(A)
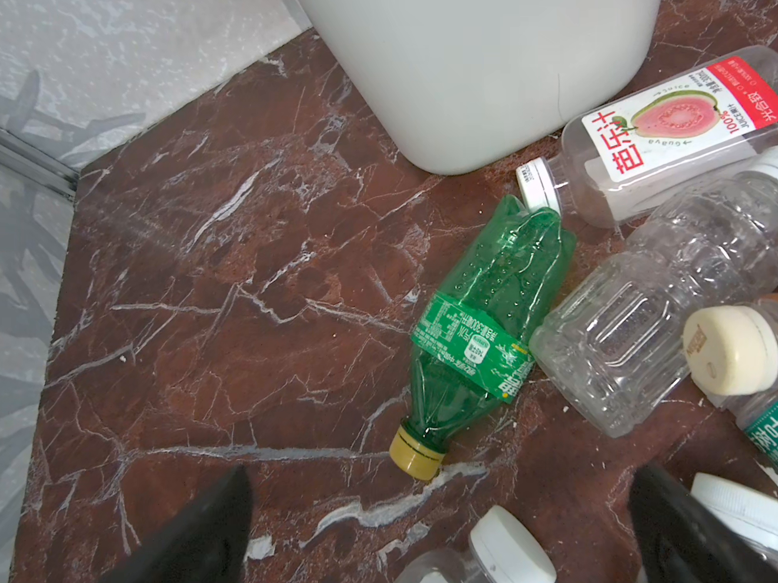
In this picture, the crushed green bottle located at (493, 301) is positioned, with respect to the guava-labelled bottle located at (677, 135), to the left.
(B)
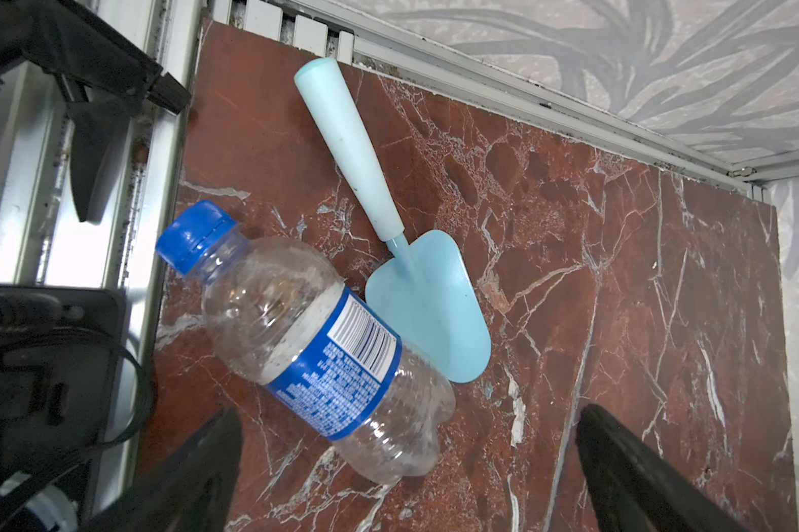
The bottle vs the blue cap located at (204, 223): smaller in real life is the blue cap.
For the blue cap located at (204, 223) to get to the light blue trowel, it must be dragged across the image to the right.
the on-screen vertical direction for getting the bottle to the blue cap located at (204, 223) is up
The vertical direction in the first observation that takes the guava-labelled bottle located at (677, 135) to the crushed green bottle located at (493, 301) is down.
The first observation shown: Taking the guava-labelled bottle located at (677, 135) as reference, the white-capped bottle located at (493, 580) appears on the left side in the photo.
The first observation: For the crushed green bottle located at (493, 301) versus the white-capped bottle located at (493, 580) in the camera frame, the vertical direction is up.
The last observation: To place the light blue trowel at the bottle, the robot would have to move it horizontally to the left in the image.
